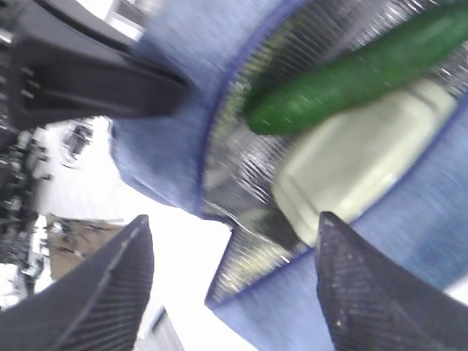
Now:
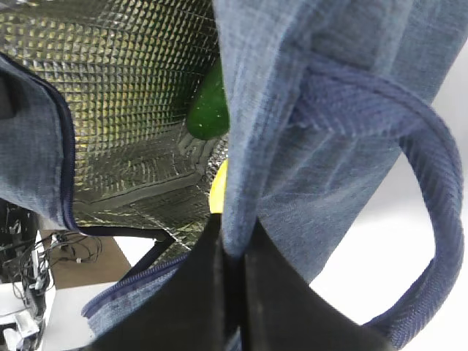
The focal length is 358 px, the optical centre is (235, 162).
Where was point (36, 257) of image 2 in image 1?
[36, 243]
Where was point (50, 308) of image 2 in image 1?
hidden
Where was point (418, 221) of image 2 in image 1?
out of view
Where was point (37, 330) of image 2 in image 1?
hidden
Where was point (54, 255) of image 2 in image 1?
[54, 244]
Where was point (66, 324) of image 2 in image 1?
hidden
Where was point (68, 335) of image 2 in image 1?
hidden
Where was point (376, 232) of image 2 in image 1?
out of view
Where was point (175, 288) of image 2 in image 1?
on the gripper
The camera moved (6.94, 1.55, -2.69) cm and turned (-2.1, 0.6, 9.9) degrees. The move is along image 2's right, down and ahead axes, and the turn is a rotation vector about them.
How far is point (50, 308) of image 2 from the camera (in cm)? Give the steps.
Match in image 1: hidden, so can't triangulate
Estimated depth ~ 140.2 cm
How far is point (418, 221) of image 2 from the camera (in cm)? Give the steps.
Match in image 1: out of view, so can't triangulate
Estimated depth ~ 24.4 cm
